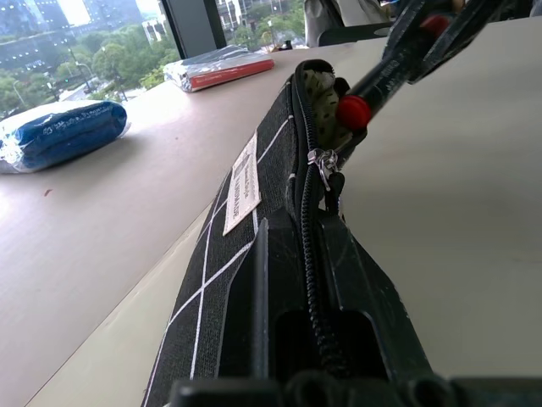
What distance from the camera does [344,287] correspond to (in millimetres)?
64

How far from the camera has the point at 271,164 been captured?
0.14 m

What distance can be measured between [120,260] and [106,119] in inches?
10.97

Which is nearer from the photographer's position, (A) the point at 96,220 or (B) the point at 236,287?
(B) the point at 236,287

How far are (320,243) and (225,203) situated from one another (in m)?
0.10

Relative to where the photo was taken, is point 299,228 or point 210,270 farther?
point 210,270

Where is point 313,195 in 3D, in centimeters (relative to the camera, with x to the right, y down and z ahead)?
(1.2, -0.2, 9.1)

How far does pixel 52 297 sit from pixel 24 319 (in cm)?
1.8

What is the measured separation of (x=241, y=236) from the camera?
13.2cm

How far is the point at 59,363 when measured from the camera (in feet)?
0.57

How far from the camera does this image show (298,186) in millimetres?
99

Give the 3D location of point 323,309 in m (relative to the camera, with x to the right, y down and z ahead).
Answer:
(0.010, 0.021, 0.065)

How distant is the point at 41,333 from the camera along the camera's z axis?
19.4 centimetres

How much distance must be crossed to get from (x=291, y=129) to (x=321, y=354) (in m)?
0.09

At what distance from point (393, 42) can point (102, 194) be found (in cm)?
28.6

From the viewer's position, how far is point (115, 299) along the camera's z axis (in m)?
0.20

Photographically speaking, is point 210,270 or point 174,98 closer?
point 210,270

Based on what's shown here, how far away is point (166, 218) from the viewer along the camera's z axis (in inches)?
10.58

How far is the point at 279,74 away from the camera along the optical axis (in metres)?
0.55

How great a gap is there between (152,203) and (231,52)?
1.542 ft

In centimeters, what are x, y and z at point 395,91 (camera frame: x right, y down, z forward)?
(6.5, -5.8, 17.3)

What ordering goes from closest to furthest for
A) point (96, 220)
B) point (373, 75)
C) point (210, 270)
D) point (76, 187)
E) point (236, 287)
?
point (236, 287) → point (210, 270) → point (373, 75) → point (96, 220) → point (76, 187)

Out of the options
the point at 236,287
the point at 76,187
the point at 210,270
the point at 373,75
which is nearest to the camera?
the point at 236,287
